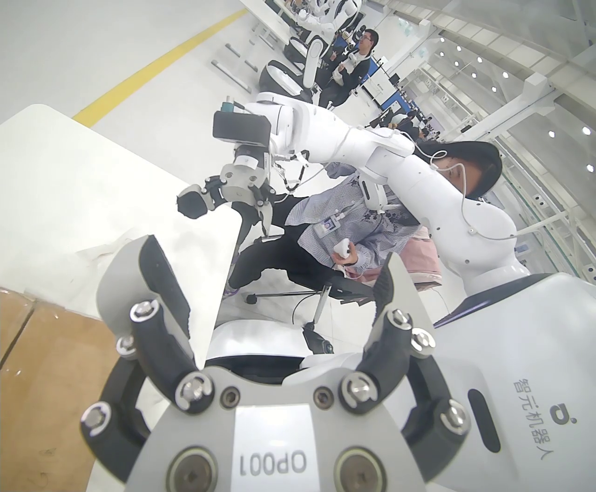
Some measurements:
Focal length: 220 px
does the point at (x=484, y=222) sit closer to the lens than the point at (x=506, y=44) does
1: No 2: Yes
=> 2
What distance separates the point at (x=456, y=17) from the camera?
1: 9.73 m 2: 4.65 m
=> 2
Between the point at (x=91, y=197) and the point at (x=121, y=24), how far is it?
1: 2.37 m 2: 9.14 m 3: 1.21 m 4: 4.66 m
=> 1
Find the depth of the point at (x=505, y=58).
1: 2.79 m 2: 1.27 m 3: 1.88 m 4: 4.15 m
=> 4
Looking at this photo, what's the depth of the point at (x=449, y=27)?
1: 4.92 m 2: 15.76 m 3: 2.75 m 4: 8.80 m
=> 1
